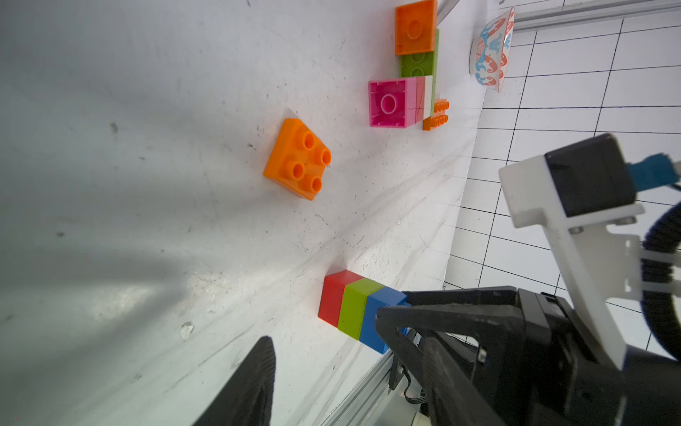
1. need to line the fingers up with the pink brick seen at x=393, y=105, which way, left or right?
Right.
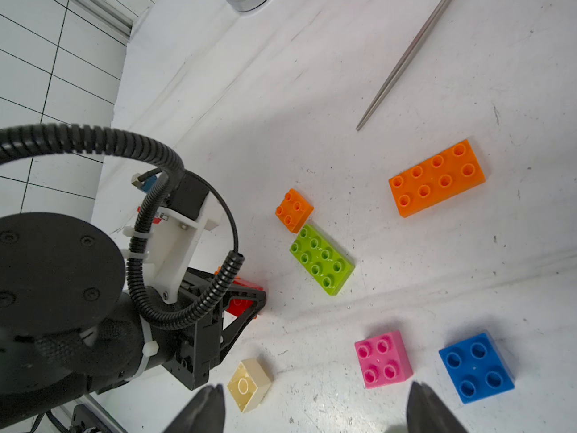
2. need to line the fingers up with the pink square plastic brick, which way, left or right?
Right.
